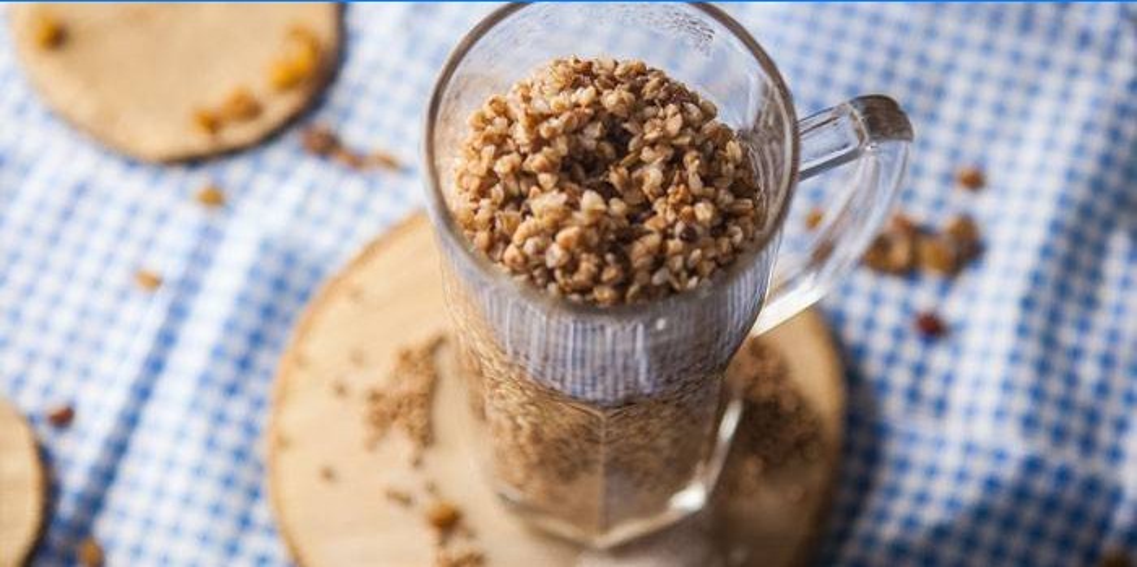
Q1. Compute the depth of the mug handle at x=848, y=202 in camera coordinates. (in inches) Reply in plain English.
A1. Along the camera's viewing axis, the mug handle at x=848, y=202 is 20.6 in out.

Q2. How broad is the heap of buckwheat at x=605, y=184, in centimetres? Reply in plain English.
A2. For the heap of buckwheat at x=605, y=184, the width is 6.1 cm.

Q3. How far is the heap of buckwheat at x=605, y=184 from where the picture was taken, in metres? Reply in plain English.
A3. The camera sees the heap of buckwheat at x=605, y=184 at a depth of 0.447 m.

